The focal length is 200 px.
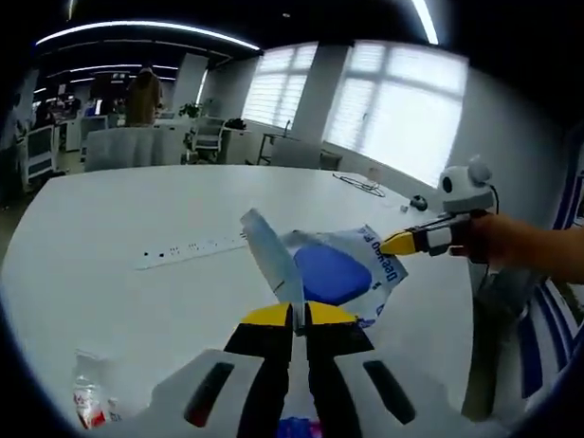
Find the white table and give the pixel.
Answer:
[123, 217]

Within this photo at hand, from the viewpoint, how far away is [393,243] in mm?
228

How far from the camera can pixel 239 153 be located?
10.322ft

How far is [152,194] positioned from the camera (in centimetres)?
49.1

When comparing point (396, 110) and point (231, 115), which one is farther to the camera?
point (231, 115)

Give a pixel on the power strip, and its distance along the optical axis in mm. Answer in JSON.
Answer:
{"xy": [191, 249], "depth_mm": 359}

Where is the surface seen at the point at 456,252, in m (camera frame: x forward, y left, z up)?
(0.224, -0.248, -0.053)

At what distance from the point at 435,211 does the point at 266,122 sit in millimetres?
3204

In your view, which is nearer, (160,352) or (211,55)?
(160,352)

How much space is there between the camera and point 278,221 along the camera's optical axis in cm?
56.7

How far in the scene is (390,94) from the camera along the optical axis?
189.9cm

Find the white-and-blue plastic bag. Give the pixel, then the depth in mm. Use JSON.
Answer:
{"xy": [337, 269], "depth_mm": 198}

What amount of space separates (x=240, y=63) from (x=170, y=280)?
561.7 cm

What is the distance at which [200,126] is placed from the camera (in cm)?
263.3

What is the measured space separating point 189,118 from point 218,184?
2.728m

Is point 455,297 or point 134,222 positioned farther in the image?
point 455,297

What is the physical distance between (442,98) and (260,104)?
3291mm

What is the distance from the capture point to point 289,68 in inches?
115.18

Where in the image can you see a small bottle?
(88,402)

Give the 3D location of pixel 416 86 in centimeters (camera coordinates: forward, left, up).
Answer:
(163.6, -146.9, 157.2)

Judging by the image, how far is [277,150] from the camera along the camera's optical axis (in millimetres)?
1550
